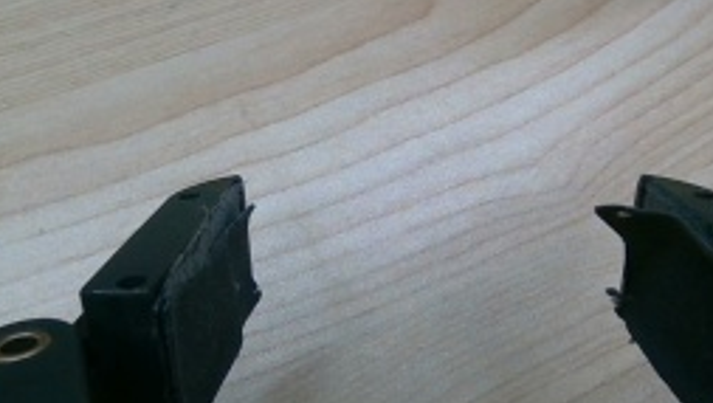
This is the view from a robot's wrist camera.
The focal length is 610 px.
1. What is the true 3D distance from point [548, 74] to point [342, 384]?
94 millimeters.
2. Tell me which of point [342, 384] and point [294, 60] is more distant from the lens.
Point [294, 60].
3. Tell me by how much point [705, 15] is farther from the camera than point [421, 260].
40 millimeters.
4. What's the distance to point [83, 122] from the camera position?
146 millimeters.
